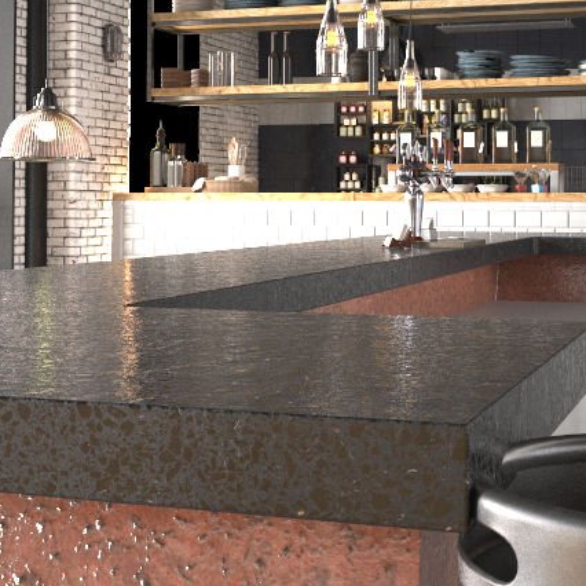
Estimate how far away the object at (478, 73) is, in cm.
921.8
